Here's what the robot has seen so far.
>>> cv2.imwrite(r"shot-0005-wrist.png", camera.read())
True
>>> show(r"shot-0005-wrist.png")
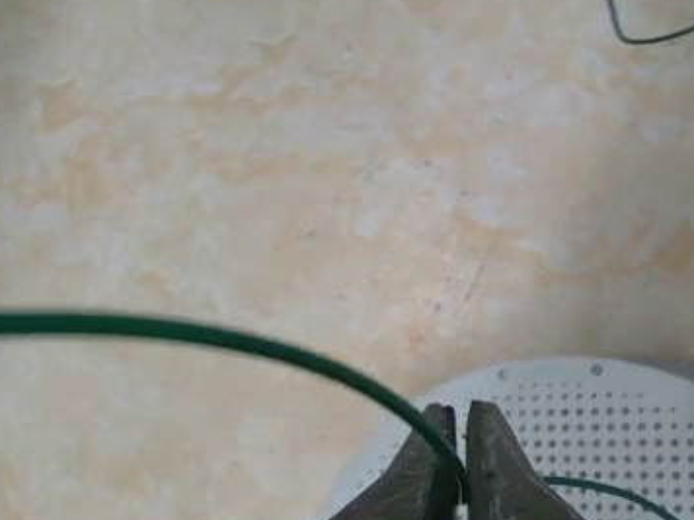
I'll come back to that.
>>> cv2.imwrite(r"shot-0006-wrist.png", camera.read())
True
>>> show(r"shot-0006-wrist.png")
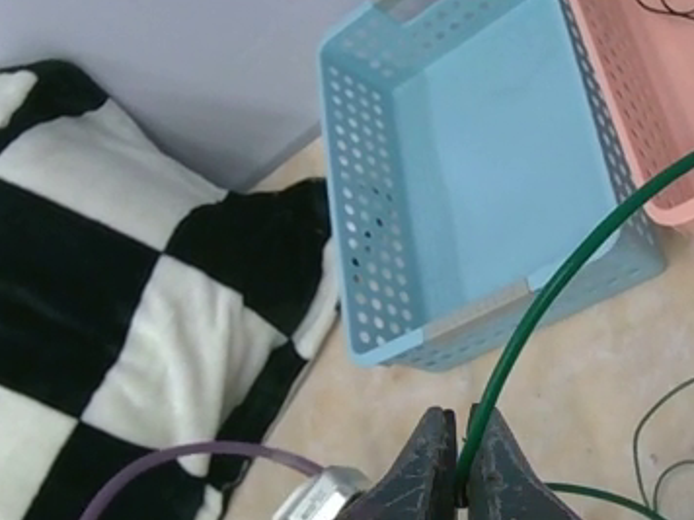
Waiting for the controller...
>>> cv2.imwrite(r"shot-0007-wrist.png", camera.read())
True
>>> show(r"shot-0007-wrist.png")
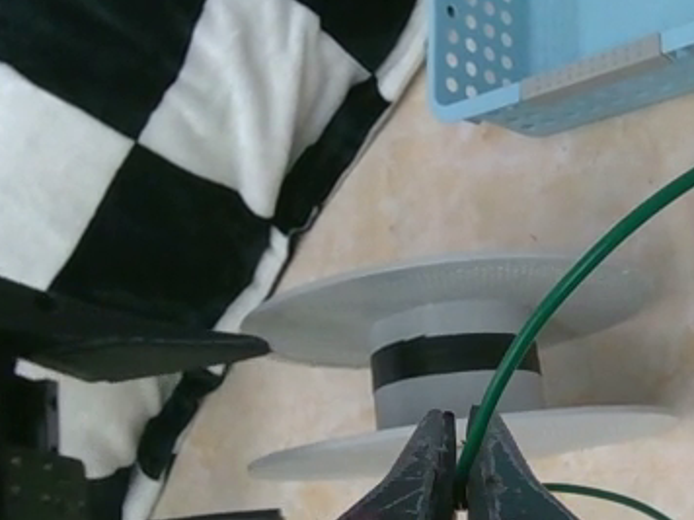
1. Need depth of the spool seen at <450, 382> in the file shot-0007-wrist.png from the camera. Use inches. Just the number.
14.7
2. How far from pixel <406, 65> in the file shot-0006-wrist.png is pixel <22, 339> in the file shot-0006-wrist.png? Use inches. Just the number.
14.6
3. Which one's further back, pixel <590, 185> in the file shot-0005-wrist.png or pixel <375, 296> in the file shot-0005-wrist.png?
pixel <375, 296> in the file shot-0005-wrist.png
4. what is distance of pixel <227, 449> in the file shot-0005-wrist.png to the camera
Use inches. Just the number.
15.8
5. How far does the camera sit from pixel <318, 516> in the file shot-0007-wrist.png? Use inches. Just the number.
24.5
